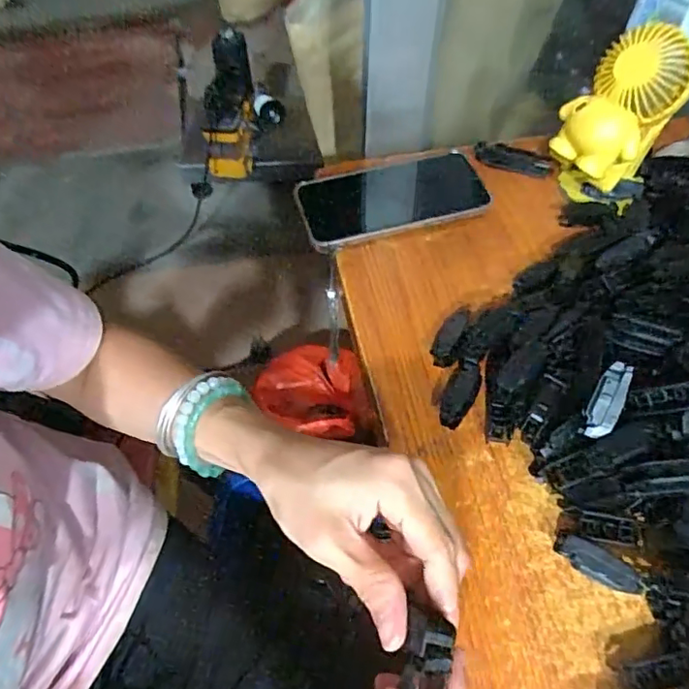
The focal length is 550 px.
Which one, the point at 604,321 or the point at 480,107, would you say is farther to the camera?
the point at 480,107

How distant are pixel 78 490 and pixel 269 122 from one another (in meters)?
0.973

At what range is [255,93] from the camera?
120.2cm

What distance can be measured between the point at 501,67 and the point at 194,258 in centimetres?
88.4

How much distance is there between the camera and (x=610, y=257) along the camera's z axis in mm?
425

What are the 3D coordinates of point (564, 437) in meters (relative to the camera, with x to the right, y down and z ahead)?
(0.140, 0.059, 0.350)

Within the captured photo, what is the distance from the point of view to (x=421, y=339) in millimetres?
424

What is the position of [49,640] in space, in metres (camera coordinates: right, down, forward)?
(-0.196, 0.196, 0.362)

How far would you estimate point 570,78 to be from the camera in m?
0.662

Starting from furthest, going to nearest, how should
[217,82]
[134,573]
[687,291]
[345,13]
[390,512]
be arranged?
[217,82]
[345,13]
[134,573]
[687,291]
[390,512]

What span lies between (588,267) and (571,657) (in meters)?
0.266

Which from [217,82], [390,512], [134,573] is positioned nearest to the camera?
[390,512]

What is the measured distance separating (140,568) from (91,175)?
127.5cm

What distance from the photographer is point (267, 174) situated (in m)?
1.317

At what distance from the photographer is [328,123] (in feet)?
2.304

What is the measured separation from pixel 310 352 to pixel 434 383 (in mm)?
566

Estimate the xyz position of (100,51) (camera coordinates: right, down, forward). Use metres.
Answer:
(-0.775, -0.929, 1.746)

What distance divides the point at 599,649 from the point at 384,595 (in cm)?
16.3

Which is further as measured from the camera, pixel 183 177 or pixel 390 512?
pixel 183 177

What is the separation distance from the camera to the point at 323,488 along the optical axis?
25.1cm

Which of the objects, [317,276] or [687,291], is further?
[317,276]

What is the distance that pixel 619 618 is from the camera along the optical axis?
0.318 metres

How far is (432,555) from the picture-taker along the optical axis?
23.6cm
